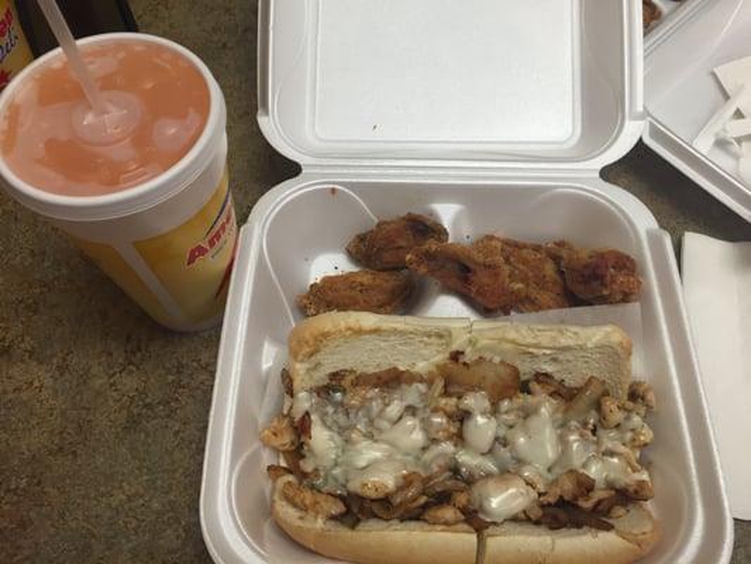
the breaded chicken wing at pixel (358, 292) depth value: 62.1cm
